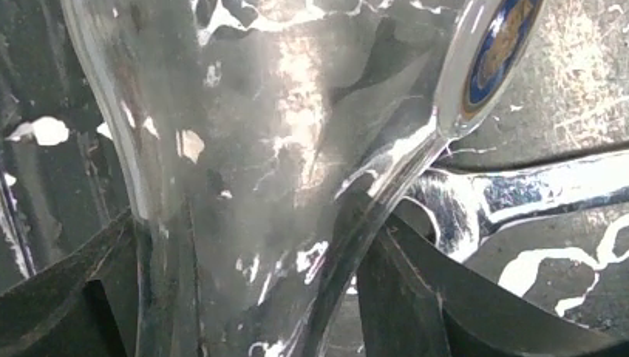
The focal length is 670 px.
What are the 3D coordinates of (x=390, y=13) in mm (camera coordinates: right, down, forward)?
(11, -24, 95)

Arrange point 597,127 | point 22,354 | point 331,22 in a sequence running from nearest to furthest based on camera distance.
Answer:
point 22,354 < point 331,22 < point 597,127

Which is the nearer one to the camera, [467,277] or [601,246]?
[467,277]

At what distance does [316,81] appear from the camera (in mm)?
97

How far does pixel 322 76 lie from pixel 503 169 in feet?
0.557

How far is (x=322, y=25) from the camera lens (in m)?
0.095

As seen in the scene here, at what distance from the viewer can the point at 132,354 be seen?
0.110 meters

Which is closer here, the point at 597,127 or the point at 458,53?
the point at 458,53

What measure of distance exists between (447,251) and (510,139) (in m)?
0.048

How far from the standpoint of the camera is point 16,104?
0.927ft

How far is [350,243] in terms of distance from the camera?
0.110 metres

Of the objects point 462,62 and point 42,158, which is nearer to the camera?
point 462,62

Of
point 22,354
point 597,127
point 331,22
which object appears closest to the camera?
point 22,354

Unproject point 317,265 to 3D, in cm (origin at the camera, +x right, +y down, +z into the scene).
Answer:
(0.0, 1.3, 10.8)

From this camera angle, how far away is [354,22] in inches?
3.73

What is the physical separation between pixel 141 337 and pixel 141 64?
0.164 feet

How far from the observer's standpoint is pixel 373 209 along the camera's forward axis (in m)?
0.110

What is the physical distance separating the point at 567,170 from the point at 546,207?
1.6 cm

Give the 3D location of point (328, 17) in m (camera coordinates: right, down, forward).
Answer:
(0.002, -0.023, 0.094)

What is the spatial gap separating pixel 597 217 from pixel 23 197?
9.29 inches

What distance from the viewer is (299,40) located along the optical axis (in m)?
0.095

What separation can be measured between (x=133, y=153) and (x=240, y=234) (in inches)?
0.86

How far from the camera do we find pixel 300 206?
10.3 centimetres
